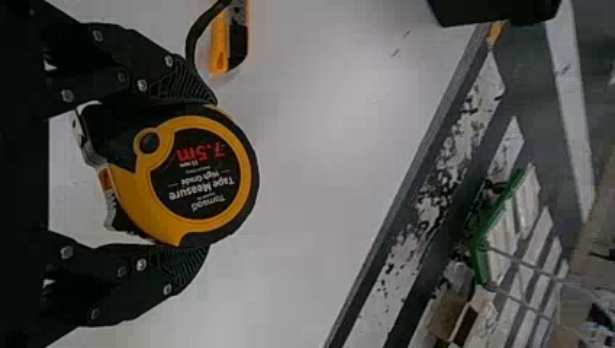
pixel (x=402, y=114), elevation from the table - 0.00 meters
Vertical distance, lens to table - 0.29 meters
